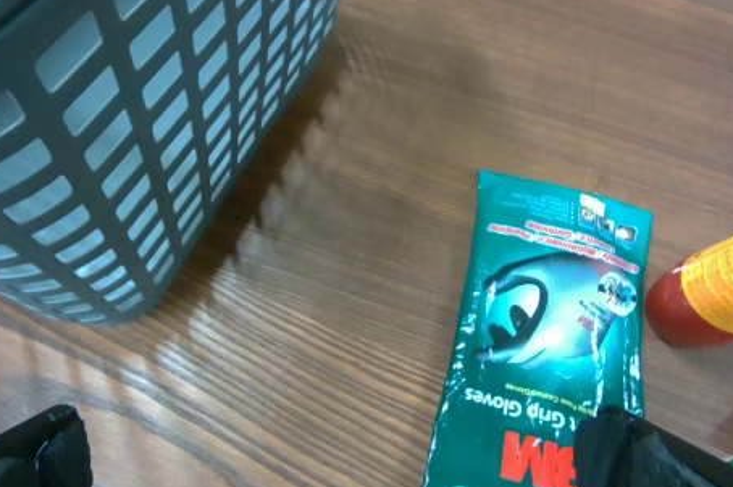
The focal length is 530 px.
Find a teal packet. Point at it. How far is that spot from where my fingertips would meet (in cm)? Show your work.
Where the fingertips would meet: pixel (334, 433), depth ≈ 9.5 cm
Teal packet: pixel (544, 358), depth ≈ 35.5 cm
Forward = object depth − fingertip depth = 35.5 − 9.5 = 26.0 cm
Right of the fingertips ≈ 14.0 cm
Down from the fingertips ≈ 4.2 cm
Straight-line distance = √(forward² + right² + down²) = √(26.0² + 14.0² + 4.2²) = 29.8 cm
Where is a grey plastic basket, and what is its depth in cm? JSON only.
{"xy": [57, 99], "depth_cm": 16.3}
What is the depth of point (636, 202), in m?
0.440
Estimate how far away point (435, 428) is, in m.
0.338
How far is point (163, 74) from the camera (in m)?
0.216
